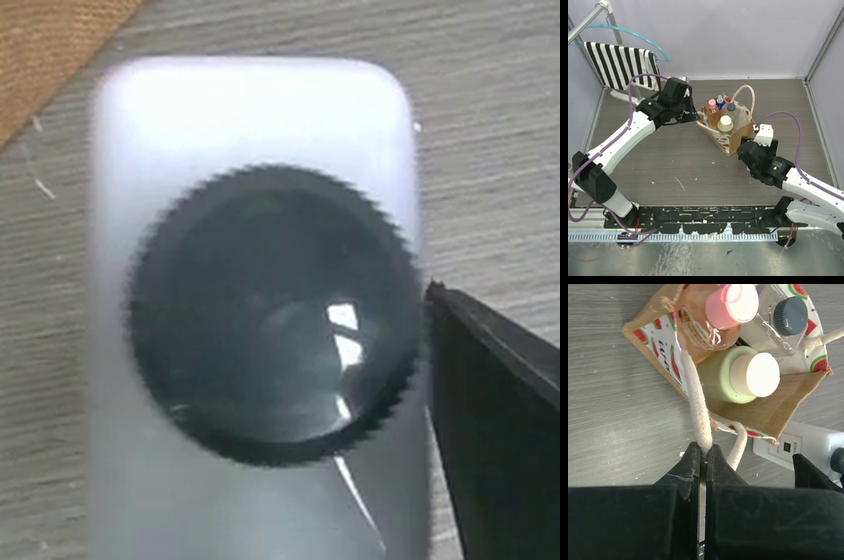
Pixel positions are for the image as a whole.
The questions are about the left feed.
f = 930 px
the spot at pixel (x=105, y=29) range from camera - 27.8 cm
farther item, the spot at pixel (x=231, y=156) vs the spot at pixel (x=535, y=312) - The spot at pixel (x=535, y=312)
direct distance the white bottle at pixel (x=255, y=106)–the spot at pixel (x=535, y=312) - 19.6 cm
